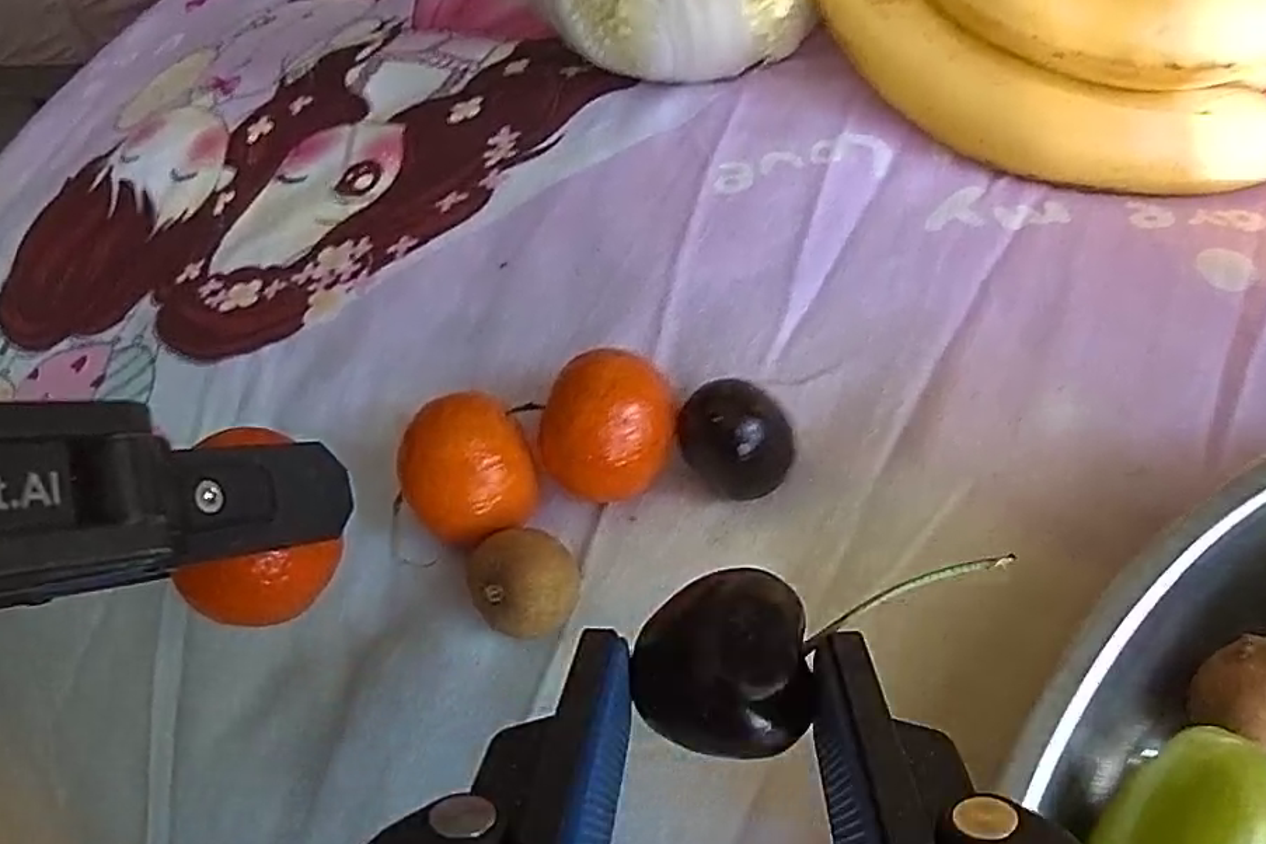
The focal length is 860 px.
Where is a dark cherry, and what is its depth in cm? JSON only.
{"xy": [722, 682], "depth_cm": 11.3}
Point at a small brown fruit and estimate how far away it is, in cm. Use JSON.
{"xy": [1252, 689], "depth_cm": 14.2}
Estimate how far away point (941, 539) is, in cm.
19.1
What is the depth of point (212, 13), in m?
0.420
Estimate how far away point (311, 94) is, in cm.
33.7
